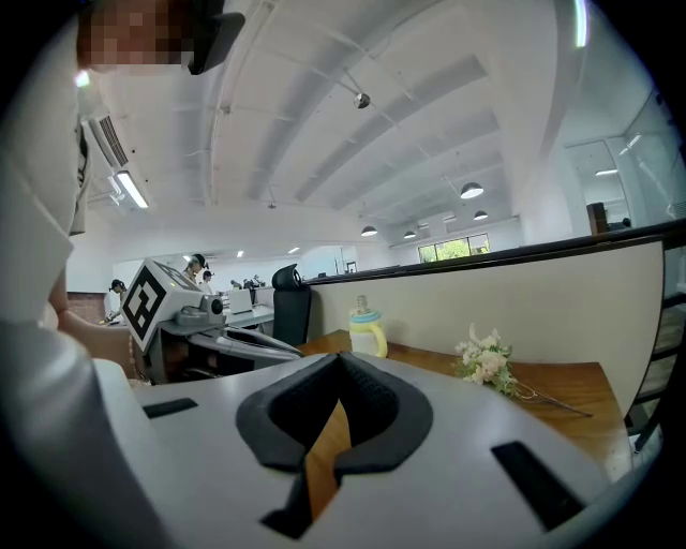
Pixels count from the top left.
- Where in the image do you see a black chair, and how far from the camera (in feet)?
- (291, 299), 3.5 feet
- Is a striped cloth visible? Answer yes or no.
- no
